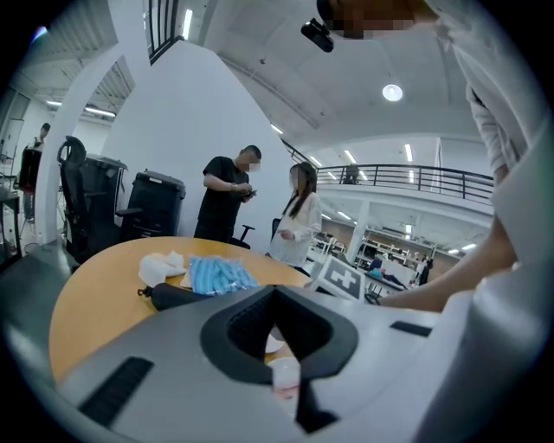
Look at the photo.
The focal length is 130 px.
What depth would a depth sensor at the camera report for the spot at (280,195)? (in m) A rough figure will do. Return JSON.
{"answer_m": 3.0}
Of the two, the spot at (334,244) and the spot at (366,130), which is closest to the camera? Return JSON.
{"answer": "spot at (366,130)"}
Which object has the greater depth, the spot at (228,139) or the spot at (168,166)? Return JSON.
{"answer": "spot at (228,139)"}
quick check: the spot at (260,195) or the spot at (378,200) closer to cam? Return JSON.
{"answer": "spot at (260,195)"}
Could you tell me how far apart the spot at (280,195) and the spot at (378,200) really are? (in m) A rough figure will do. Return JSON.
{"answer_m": 2.8}
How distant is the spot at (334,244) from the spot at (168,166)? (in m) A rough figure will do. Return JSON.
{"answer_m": 5.6}
